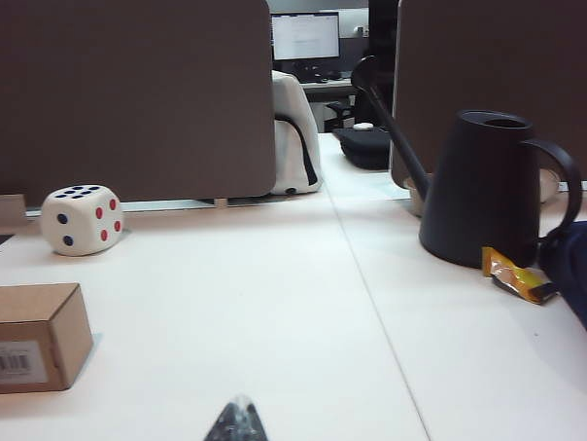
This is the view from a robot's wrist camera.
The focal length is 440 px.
<question>What's the approach distance from the fingertips to the box at column 28, row 338?</question>
<answer>Around 0.188 meters to go.</answer>
<question>What's the sideways correction so the jaws line up with the box at column 28, row 338?</question>
<answer>Around 0.194 meters left.</answer>
